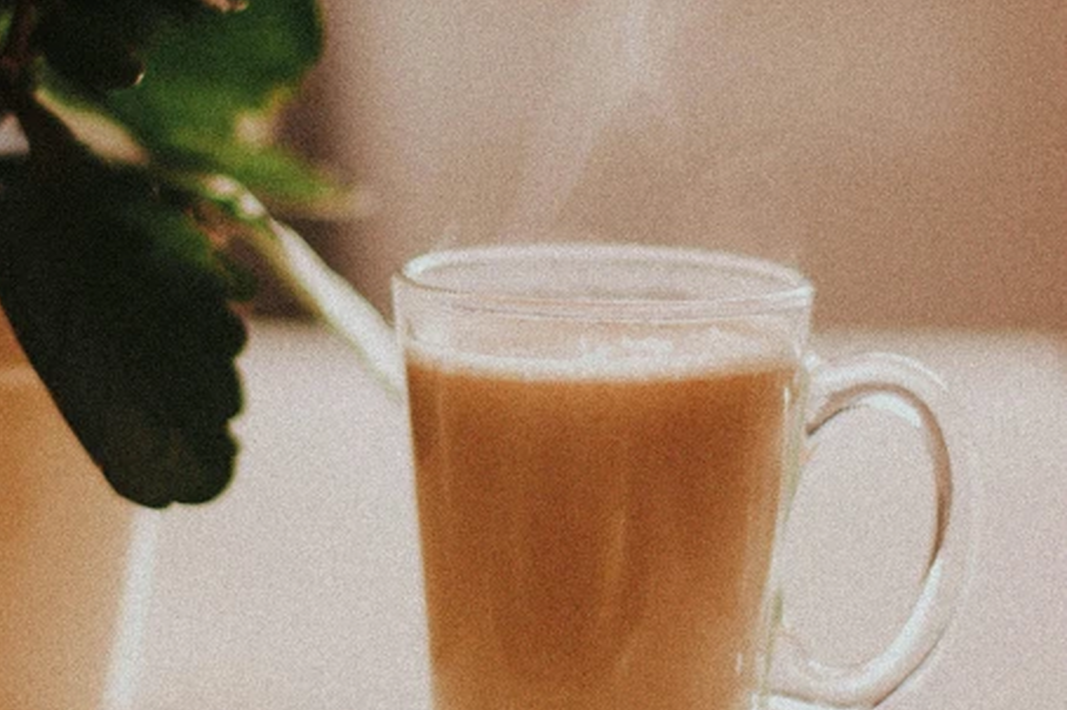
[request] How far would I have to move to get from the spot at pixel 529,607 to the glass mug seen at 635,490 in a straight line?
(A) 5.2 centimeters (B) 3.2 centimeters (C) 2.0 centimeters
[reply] (B)
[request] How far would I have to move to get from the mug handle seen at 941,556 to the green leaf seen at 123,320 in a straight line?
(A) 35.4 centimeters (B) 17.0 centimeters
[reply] (B)
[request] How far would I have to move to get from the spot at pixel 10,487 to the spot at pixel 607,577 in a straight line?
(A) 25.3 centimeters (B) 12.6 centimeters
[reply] (B)
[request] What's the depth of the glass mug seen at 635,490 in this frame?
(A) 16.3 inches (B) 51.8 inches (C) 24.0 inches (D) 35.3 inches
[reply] (C)
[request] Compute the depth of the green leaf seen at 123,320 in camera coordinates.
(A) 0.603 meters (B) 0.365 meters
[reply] (A)
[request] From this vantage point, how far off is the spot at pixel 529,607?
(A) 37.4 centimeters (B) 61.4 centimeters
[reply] (B)
